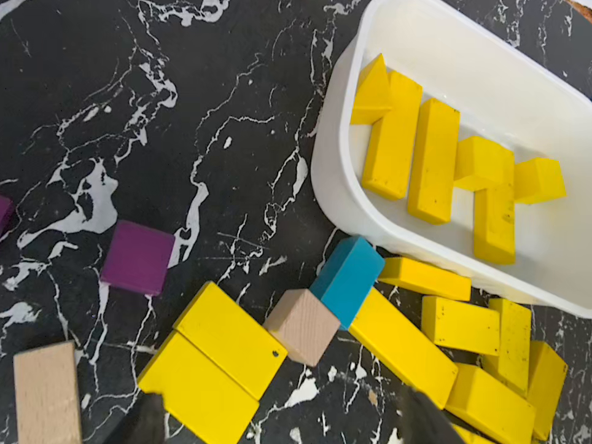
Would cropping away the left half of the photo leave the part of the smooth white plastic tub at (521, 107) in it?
yes
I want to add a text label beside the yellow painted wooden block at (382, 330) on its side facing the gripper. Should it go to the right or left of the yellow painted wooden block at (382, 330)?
left
